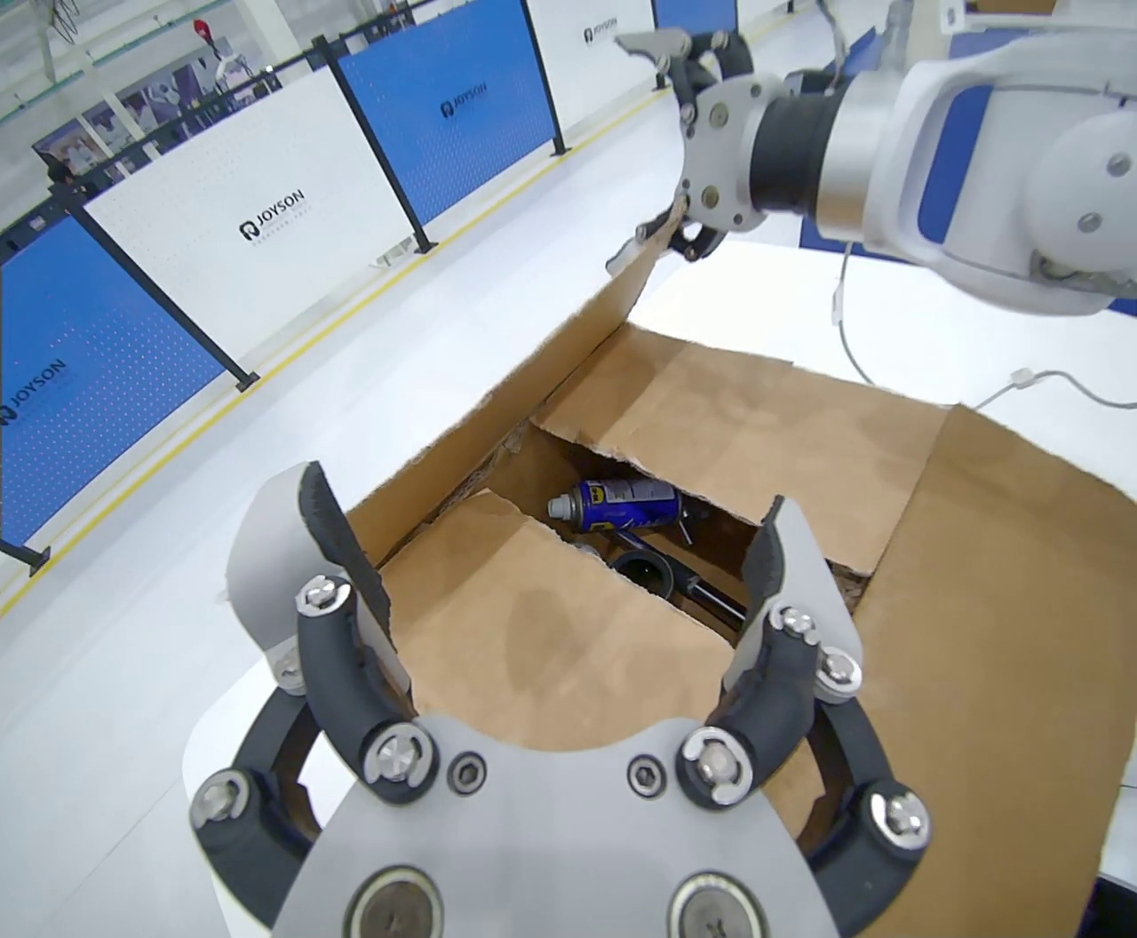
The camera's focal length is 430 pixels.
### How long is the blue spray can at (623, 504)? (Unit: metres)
~0.116 m

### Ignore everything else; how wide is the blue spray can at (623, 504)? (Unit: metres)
~0.045 m

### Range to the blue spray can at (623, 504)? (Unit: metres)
~0.360 m

